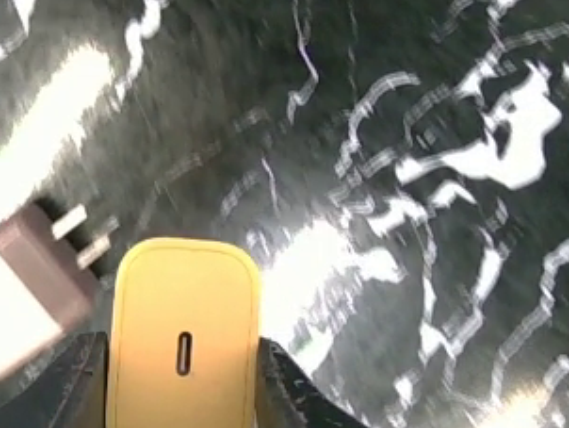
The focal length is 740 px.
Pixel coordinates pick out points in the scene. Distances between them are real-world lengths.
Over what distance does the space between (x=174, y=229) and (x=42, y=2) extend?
8.6 cm

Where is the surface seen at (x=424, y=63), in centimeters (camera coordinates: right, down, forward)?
(4.5, -4.9, 25.2)

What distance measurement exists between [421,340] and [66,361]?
0.172m

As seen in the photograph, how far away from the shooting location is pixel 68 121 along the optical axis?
242 millimetres

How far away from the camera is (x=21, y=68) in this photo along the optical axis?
237 mm

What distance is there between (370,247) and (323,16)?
3.13 inches

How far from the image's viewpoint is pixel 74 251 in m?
0.244

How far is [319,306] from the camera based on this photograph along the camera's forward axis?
26.3cm

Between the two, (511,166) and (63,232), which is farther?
(511,166)

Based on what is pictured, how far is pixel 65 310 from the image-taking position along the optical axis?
22.6 centimetres

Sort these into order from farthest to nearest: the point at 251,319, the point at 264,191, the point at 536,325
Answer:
1. the point at 536,325
2. the point at 264,191
3. the point at 251,319

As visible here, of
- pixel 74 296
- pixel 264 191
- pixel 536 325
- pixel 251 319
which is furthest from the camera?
pixel 536 325

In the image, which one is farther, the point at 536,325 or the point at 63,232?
the point at 536,325

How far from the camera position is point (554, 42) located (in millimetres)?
256

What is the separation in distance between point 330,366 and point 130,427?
149 mm

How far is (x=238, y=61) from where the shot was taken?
245mm

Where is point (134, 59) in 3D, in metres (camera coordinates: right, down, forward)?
(-0.049, -0.051, 0.241)

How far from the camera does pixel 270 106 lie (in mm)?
249

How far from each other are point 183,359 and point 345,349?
0.477ft

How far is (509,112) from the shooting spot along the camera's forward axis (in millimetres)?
259

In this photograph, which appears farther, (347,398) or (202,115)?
(347,398)

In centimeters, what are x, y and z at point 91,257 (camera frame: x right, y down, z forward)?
(-6.7, 1.5, 24.7)

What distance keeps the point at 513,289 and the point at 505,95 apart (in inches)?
2.67
